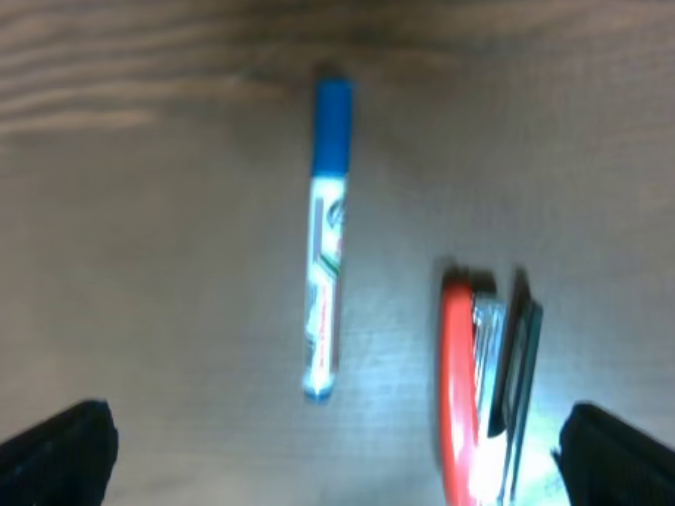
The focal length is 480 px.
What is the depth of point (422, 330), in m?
0.219
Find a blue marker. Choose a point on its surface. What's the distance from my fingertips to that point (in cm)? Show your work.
Where the fingertips would meet: pixel (327, 428), depth ≈ 9.5 cm
Blue marker: pixel (333, 90), depth ≈ 19.1 cm
Forward = object depth - fingertip depth = 19.1 - 9.5 = 9.6 cm
Right of the fingertips ≈ 0.1 cm
Down from the fingertips ≈ -10.1 cm
Distance = √(forward² + right² + down²) = √(9.6² + 0.1² + (-10.1)²) = 13.9 cm
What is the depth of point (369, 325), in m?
0.222
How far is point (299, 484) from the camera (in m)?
0.243
